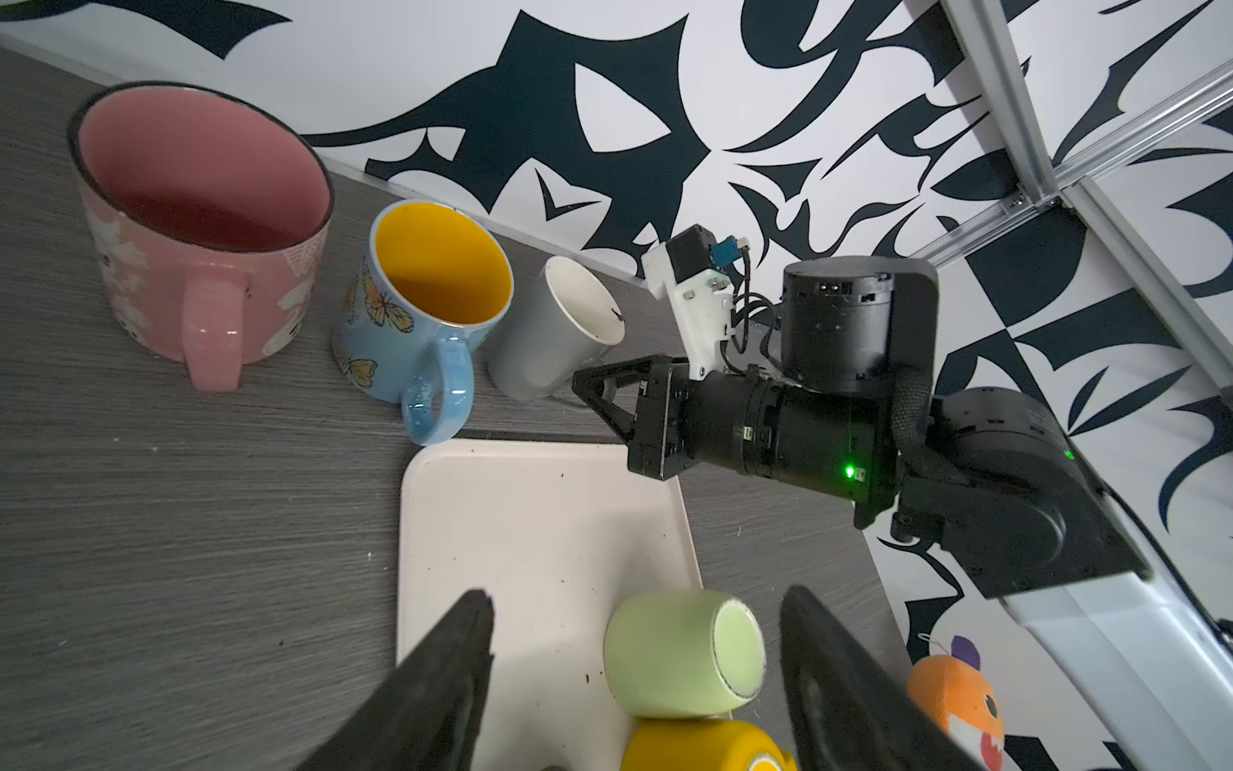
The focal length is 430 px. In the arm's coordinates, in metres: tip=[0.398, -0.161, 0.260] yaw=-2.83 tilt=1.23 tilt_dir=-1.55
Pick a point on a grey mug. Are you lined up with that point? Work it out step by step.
Grey mug: at (553, 330)
Going straight down, the gripper lands at: (360, 683)
Error right in the picture ≈ 0.037 m
Error up in the picture ≈ 0.196 m
Picture right, in the arm's axes = (cos(yaw), sin(yaw)) = (cos(-2.83), sin(-2.83)) = (-0.952, -0.307)
Picture up, in the arm's axes = (-sin(yaw), cos(yaw)) = (0.307, -0.952)
Move = error right × picture right + error up × picture up = 0.037 × (-0.952, -0.307) + 0.196 × (0.307, -0.952) = (0.025, -0.198) m
New position = tip + move = (0.398, -0.161) + (0.025, -0.198) = (0.423, -0.359) m
Length of the move = √(0.025² + (-0.198)²) = 0.200 m
Lined up (within 0.02 m)? 0.200 ≥ 0.02, so no
